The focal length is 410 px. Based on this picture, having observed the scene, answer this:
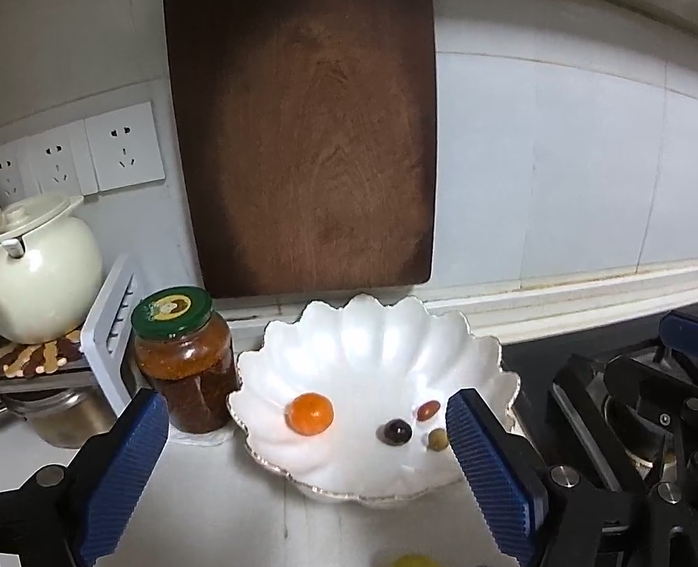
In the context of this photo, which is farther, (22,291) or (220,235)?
(220,235)

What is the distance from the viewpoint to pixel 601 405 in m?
0.402

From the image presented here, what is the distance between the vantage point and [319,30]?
0.339 metres

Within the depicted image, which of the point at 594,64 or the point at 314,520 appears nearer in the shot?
the point at 314,520

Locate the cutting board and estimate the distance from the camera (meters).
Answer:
[304,123], 0.384 meters

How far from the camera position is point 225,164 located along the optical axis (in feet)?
1.288

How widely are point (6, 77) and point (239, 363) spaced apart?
0.449 m

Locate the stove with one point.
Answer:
(612, 403)

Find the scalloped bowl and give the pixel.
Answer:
[356, 337]

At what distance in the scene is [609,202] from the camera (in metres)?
0.509

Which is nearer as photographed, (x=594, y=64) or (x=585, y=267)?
(x=594, y=64)

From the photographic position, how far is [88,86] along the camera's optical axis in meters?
0.344

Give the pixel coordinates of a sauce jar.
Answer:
(187, 356)

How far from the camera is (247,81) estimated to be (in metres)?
0.355

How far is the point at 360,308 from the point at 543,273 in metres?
0.279

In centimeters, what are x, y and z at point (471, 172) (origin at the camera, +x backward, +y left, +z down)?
(-46.3, -14.8, -13.2)

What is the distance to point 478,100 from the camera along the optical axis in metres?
0.419

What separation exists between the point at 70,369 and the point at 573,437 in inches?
20.35

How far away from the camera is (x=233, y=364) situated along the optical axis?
1.335 feet

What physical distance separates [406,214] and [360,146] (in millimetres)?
92

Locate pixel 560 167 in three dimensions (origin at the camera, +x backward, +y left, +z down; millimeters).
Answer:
(-473, -282, -150)
